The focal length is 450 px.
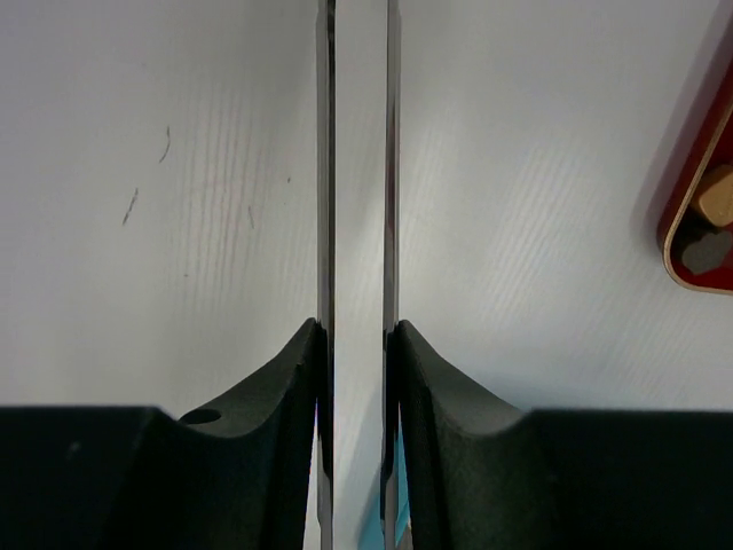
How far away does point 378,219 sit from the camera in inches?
9.52

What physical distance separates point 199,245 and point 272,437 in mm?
206

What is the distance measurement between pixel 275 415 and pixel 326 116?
0.573ft

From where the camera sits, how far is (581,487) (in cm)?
3.1

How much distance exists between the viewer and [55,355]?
28.3 cm

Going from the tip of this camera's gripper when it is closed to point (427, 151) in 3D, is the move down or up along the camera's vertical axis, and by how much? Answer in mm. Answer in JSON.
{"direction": "up", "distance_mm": 81}

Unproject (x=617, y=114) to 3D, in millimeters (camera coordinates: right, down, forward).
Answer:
(122, -80, 217)

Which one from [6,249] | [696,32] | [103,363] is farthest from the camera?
[103,363]

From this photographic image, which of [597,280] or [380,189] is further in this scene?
[597,280]

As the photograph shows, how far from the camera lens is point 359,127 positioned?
220 mm

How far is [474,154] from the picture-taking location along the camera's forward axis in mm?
226

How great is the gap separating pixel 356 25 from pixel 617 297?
0.675 feet

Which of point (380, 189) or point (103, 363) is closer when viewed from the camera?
point (380, 189)

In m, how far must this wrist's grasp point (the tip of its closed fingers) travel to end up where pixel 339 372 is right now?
0.146

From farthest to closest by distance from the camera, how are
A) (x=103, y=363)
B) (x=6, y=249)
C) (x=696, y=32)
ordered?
(x=103, y=363) → (x=6, y=249) → (x=696, y=32)

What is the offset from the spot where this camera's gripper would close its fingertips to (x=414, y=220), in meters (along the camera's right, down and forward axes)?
(0.028, -0.049, 0.093)

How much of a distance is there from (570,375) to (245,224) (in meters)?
0.221

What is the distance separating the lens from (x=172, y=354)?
0.282 m

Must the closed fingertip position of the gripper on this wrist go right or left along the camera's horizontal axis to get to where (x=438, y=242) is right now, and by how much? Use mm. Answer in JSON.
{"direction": "right", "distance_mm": 42}

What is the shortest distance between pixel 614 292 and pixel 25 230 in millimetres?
335

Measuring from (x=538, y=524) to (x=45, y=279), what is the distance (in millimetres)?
301

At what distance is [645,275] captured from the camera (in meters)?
0.256

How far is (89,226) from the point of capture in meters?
0.244

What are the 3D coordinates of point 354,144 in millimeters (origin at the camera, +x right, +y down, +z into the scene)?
(-7, -66, 224)

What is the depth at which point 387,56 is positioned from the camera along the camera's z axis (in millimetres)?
206

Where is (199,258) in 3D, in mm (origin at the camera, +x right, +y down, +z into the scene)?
(-94, -11, 252)

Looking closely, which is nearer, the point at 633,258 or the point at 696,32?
the point at 696,32
